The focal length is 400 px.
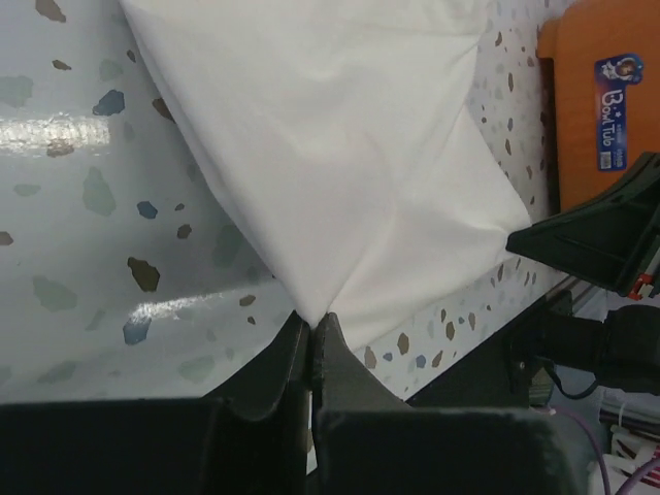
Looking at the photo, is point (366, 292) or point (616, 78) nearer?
point (366, 292)

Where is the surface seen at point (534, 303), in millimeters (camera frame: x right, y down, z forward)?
(253, 68, 511)

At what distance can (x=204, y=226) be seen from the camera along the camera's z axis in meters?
0.21

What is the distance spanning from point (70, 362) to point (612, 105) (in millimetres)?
528

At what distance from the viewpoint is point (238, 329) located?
0.748 feet

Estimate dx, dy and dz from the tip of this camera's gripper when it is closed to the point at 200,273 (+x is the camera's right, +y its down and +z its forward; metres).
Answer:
(-0.063, -0.012, 0.063)

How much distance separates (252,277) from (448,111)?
184 millimetres

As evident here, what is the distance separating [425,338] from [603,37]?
14.79 inches

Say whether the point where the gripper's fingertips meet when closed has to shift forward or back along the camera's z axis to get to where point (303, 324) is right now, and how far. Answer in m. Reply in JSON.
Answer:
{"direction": "back", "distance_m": 0.026}

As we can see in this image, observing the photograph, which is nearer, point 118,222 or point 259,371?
point 259,371

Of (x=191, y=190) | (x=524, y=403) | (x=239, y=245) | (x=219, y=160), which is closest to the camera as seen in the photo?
(x=219, y=160)

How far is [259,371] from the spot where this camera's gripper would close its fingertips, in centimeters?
6.2

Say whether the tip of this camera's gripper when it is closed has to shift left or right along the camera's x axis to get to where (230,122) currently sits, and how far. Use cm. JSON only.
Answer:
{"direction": "left", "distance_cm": 4.1}

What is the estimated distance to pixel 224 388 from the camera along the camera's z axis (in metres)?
0.08

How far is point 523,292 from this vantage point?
1.600ft

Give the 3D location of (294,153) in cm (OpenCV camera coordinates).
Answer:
(-2.2, -5.1, 20.8)

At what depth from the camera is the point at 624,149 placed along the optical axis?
0.43 meters

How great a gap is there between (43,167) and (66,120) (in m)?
0.02

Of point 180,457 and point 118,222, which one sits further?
point 118,222

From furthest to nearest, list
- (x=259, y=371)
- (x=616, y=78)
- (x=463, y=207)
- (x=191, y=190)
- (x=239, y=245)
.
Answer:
(x=616, y=78) > (x=463, y=207) > (x=239, y=245) > (x=191, y=190) > (x=259, y=371)

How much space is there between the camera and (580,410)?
0.64 metres

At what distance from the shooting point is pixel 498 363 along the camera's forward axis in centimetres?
44.4

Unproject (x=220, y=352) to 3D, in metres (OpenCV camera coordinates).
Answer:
(-0.064, 0.056, 0.221)

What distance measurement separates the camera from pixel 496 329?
445 millimetres

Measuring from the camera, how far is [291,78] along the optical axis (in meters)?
0.22

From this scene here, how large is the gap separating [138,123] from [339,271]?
117 millimetres

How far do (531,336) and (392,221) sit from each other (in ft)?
1.10
